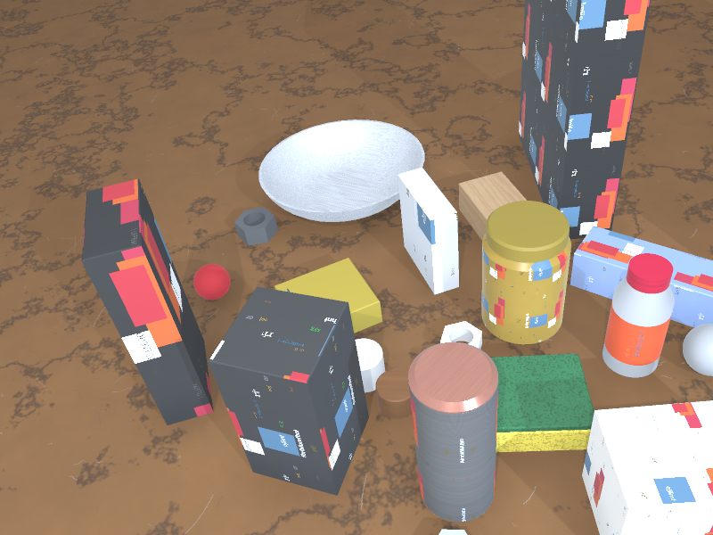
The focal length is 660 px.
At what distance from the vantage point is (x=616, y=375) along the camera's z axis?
1.760 feet

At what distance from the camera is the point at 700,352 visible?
50.6cm

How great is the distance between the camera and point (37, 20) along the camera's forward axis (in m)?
1.371

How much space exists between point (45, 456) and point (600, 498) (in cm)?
42.9

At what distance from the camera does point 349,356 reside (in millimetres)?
467

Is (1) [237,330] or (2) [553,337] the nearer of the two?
(1) [237,330]

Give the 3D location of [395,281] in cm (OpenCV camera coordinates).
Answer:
(3.8, 1.4, 65.1)

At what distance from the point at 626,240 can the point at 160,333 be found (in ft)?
1.338

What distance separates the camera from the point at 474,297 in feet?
2.040

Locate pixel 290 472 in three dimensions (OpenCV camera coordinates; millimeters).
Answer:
(-48, 150, 486)

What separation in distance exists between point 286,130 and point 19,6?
93.8 cm

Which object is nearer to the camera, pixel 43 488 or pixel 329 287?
pixel 43 488

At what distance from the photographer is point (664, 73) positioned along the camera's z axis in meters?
0.895

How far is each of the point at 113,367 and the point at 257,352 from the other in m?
0.250

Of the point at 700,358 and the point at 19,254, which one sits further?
the point at 19,254

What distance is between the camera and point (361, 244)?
0.700 meters

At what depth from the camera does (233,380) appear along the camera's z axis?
1.403 ft
